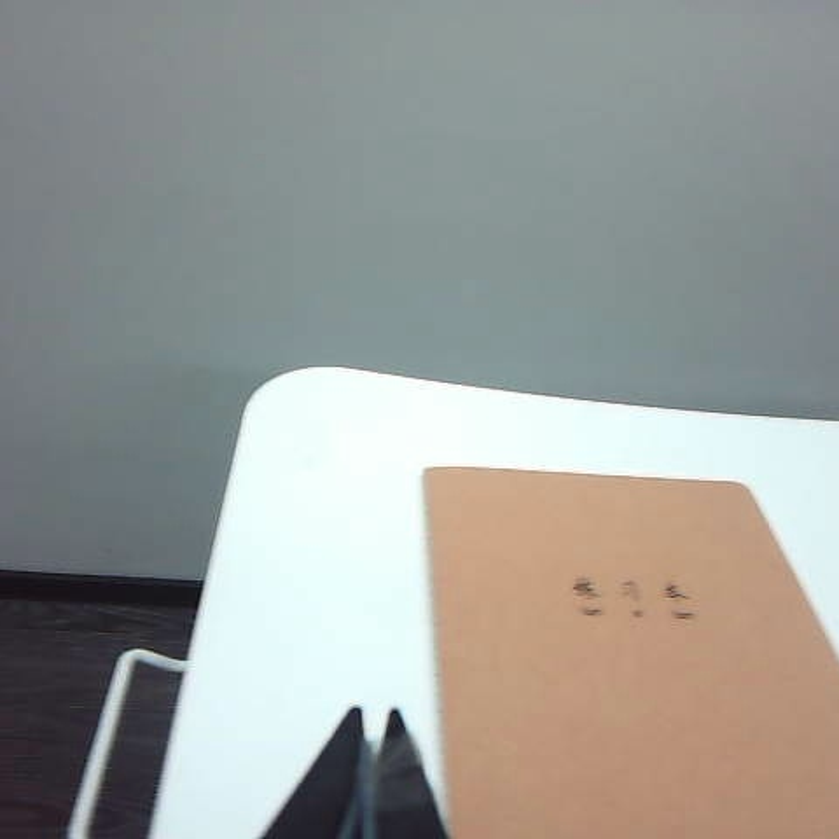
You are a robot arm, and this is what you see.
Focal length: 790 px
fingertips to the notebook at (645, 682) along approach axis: 17.2 cm
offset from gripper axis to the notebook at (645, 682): 8.9 cm to the right / 17.5 cm down
